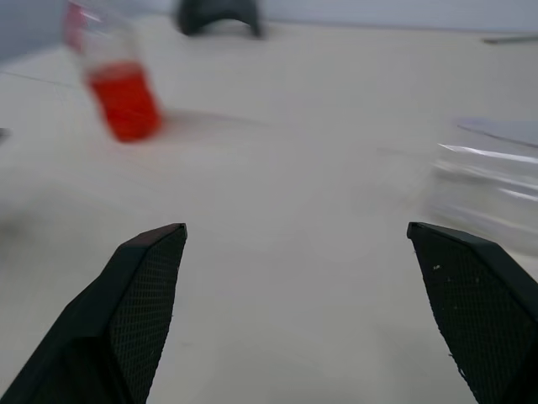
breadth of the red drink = 5.2 cm
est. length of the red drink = 7.9 cm
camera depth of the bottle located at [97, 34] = 29.9 cm
